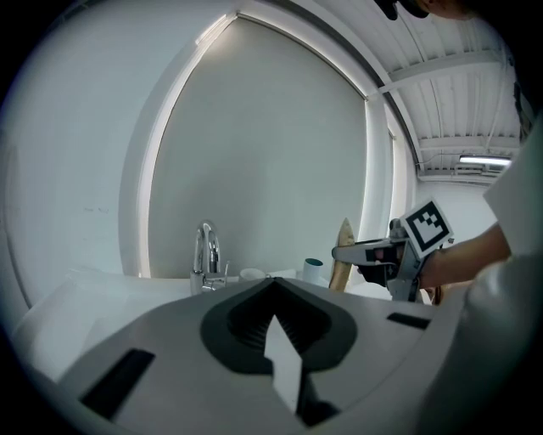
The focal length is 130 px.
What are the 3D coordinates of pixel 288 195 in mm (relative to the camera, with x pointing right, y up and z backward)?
(79, 110, -631)

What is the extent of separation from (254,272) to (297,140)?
65.9cm

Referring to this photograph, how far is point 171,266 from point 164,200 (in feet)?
0.87

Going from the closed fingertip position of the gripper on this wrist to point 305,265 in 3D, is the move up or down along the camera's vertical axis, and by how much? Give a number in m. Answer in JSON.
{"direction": "down", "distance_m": 0.137}

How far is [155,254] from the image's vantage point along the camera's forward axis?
1.283 ft

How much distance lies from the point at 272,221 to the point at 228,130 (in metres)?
0.45

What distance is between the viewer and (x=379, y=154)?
0.90m

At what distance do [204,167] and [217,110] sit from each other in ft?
0.86

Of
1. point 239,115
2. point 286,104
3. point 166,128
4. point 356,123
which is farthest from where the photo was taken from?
point 356,123

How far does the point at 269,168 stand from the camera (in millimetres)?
568

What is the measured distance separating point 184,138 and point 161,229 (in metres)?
0.36

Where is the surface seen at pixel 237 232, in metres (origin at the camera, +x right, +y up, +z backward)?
(-0.148, -0.064, -0.540)

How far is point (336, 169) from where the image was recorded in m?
0.78

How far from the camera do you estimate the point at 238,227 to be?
539mm

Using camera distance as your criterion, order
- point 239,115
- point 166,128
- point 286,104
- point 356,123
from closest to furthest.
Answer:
point 166,128 → point 239,115 → point 286,104 → point 356,123

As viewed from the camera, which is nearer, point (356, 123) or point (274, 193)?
point (274, 193)

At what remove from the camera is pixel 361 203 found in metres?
0.99

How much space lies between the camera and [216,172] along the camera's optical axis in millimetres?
470

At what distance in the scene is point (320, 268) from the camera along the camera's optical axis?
1.531 feet

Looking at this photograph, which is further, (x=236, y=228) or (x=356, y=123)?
(x=356, y=123)

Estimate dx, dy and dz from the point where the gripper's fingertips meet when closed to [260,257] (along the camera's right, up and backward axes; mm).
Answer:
(-63, -143, -495)

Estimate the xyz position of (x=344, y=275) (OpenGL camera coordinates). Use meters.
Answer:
(0.140, -0.112, -0.215)

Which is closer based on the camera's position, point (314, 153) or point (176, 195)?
point (176, 195)

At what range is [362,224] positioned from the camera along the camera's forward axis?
103.4 cm

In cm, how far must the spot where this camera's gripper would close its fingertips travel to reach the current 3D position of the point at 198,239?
23.3

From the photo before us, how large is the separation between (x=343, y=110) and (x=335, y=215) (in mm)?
872

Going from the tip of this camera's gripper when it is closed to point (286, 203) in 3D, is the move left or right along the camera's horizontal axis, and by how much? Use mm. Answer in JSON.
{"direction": "right", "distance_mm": 62}
